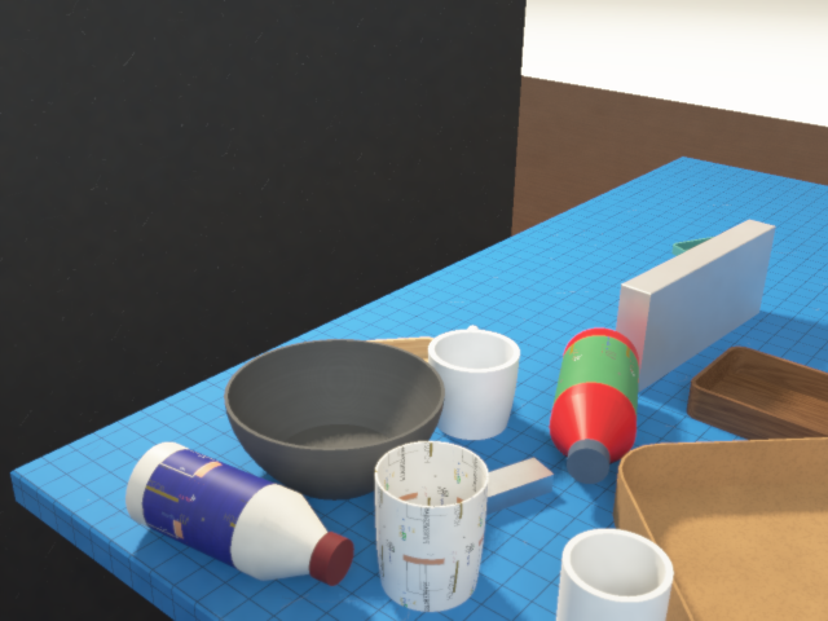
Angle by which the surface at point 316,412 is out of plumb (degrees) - 39 degrees
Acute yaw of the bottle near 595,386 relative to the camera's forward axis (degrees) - 13 degrees
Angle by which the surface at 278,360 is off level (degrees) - 81 degrees
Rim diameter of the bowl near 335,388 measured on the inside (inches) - 6.1 inches
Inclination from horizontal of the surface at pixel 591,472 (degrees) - 90 degrees
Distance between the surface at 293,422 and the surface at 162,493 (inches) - 6.2 inches
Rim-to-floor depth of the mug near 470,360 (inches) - 2.4 inches
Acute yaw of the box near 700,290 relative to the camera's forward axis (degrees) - 43 degrees
